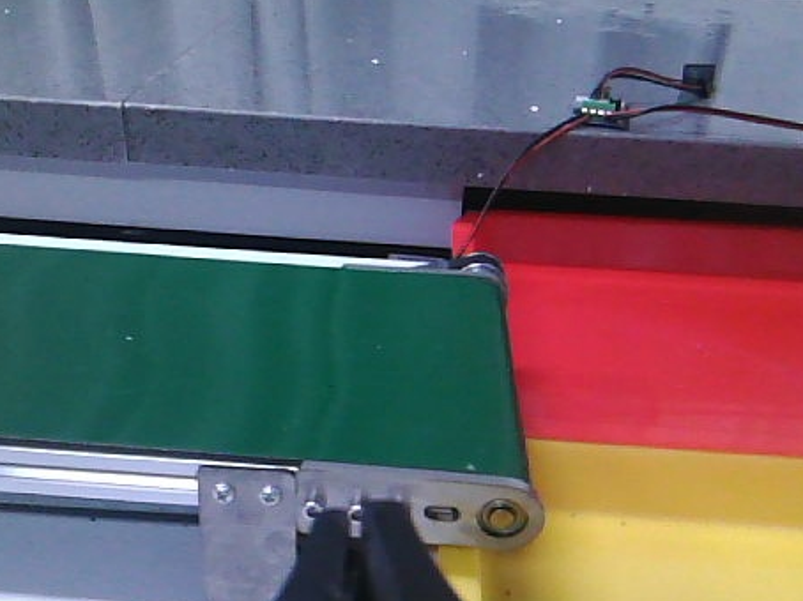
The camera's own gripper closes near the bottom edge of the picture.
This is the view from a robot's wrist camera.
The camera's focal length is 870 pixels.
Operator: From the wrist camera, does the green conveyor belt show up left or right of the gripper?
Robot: left
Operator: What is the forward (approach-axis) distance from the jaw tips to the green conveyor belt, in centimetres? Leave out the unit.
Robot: 22.2
